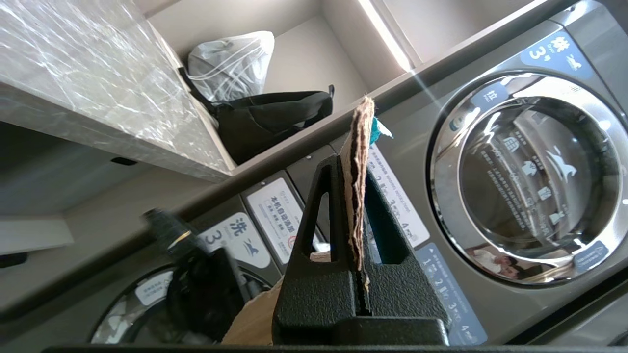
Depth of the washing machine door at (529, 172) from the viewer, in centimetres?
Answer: 74.4
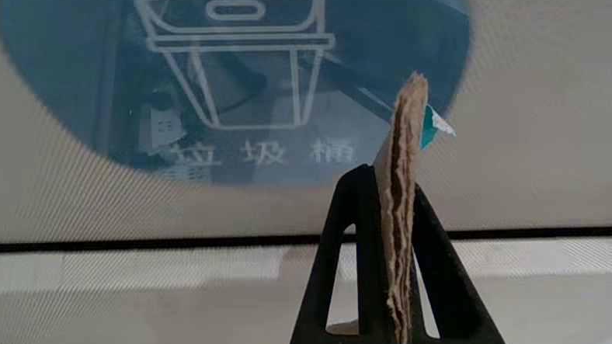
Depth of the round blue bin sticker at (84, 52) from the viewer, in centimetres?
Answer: 12.1
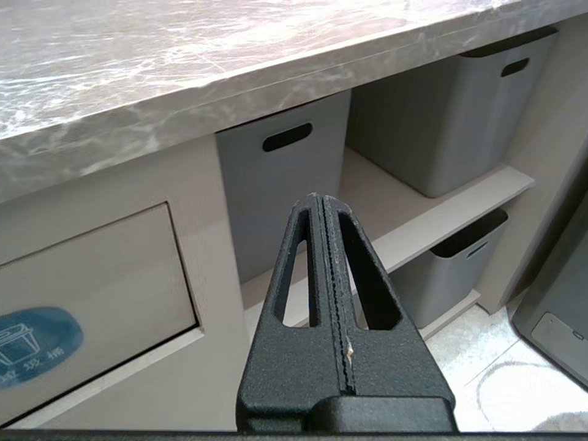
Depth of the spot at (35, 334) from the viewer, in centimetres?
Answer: 34.1
